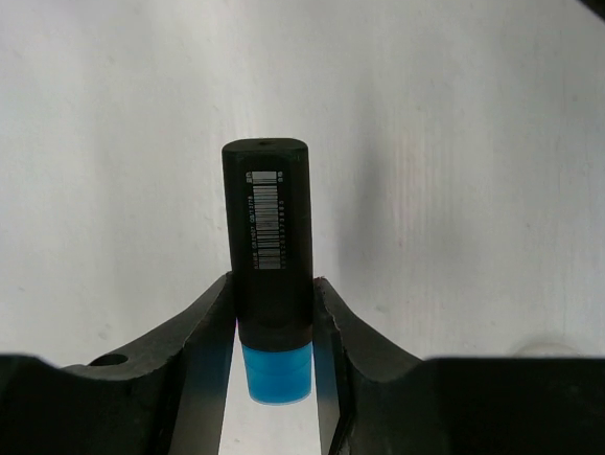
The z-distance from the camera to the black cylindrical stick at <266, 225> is 120 mm.
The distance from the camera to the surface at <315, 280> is 141 mm.
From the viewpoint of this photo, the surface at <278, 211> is 118 mm away.
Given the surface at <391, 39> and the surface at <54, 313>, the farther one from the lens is the surface at <54, 313>.
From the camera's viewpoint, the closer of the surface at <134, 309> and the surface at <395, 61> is the surface at <395, 61>.
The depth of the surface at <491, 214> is 221 mm.
